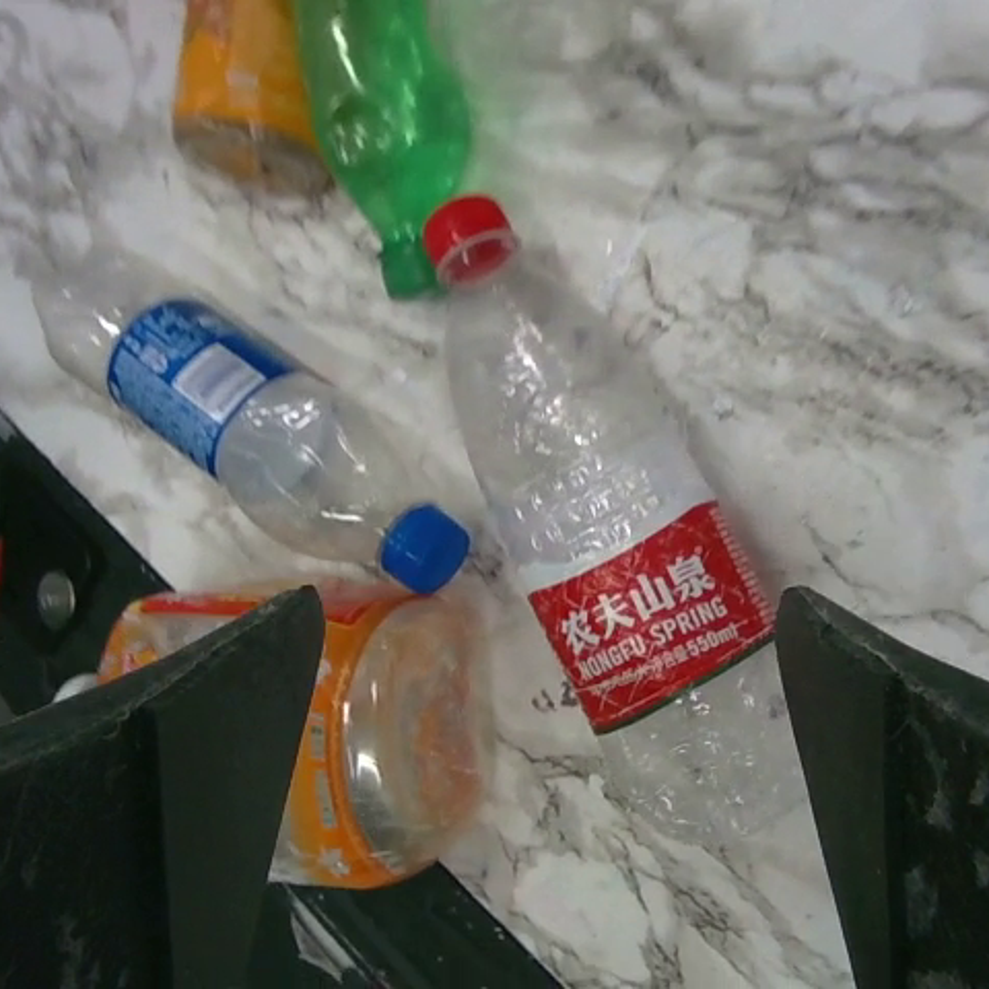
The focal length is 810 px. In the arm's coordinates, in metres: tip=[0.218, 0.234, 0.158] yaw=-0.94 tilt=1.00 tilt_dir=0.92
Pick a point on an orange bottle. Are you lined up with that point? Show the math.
Orange bottle: pixel (237, 108)
Where the gripper would land if it went straight down: (699, 586)
Offset right in the picture ~ -0.173 m
Offset up in the picture ~ 0.185 m
Picture right, in the arm's axes = (cos(yaw), sin(yaw)) = (cos(-0.94), sin(-0.94)) = (0.590, -0.808)
Picture up, in the arm's axes = (-sin(yaw), cos(yaw)) = (0.808, 0.590)
Move = offset right * picture right + offset up * picture up = -0.173 * (0.590, -0.808) + 0.185 * (0.808, 0.590) = (0.047, 0.249) m
Goal = tip + move = (0.218, 0.234) + (0.047, 0.249) = (0.265, 0.483) m
Length of the move = sqrt(0.047**2 + 0.249**2) = 0.253 m
Lined up (within 0.02 m)? 0.253 >= 0.02, so no
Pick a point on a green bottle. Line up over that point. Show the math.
Green bottle: pixel (390, 108)
Where the gripper would land if it went straight down: (699, 586)
Offset right in the picture ~ -0.108 m
Offset up in the picture ~ 0.171 m
Picture right, in the arm's axes = (cos(yaw), sin(yaw)) = (cos(-0.94), sin(-0.94)) = (0.590, -0.808)
Picture up, in the arm's axes = (-sin(yaw), cos(yaw)) = (0.808, 0.590)
Move = offset right * picture right + offset up * picture up = -0.108 * (0.590, -0.808) + 0.171 * (0.808, 0.590) = (0.074, 0.188) m
Goal = tip + move = (0.218, 0.234) + (0.074, 0.188) = (0.292, 0.422) m
Length of the move = sqrt(0.074**2 + 0.188**2) = 0.202 m
Lined up before moving (within 0.02 m)? 0.202 >= 0.02, so no
